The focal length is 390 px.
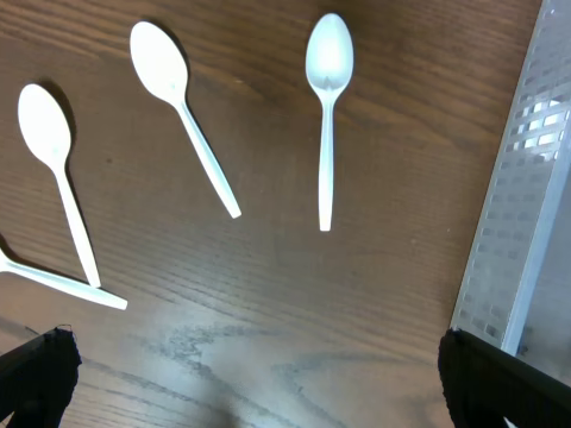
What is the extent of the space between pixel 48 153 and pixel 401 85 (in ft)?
0.95

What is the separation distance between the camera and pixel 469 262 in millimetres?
328

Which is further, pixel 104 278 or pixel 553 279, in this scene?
pixel 553 279

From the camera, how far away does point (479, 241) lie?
0.32 m

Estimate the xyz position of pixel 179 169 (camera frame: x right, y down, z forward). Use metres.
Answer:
(-0.087, -0.036, 0.310)

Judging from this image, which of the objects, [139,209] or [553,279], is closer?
[139,209]

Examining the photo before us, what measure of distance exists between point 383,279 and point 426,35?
202 millimetres

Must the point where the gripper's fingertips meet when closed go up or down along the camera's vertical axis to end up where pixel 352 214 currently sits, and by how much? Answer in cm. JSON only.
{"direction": "up", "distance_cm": 3.3}

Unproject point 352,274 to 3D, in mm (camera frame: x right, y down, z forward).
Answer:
(54, 50, 324)

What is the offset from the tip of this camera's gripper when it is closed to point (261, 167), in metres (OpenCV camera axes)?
(-0.012, -0.072, 0.220)

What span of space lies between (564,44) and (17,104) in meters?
0.41

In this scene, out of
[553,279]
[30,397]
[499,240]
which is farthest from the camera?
[553,279]

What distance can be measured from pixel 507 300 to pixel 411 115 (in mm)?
155

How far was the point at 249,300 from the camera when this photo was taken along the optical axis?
1.044ft

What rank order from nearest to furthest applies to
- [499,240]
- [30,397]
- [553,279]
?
[30,397] → [499,240] → [553,279]

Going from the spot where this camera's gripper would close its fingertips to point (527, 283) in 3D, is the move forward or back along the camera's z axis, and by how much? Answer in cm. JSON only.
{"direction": "forward", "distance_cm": 15.8}

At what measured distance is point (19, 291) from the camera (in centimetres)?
30.3

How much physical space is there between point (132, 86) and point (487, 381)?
1.020 feet

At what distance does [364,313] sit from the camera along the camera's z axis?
0.33 m

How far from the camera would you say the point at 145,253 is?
31.0cm

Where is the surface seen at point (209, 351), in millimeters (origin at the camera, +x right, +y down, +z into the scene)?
(-63, 115, 317)

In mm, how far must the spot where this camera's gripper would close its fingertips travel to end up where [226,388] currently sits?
255

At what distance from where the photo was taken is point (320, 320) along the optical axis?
0.32 m

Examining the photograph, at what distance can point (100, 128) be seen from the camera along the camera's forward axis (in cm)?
30.4

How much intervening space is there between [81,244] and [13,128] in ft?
0.36

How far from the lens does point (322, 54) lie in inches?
12.03

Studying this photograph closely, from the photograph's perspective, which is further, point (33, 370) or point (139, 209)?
point (139, 209)
